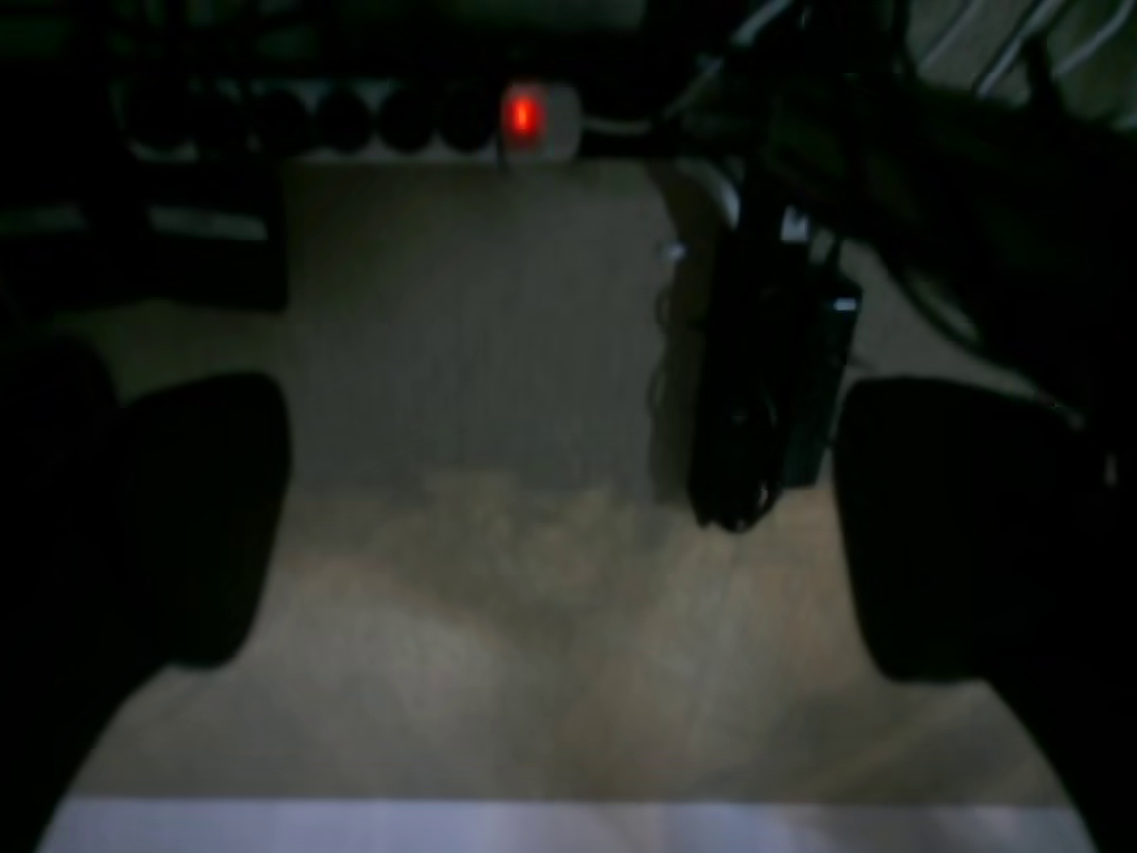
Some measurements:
Do you know how wide the black adapter at pixel 763,382 is in inches? No need to be exact. Answer in JSON.
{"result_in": 3}
Estimate how far the red light at pixel 523,116 lies from the black adapter at pixel 763,382 in the physical scene. (in inches) No need to be exact. Answer in JSON.
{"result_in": 11}
What's the z-distance of the black adapter at pixel 763,382 from the camera in inches? No need to be exact. Answer in JSON.
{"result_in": 24}
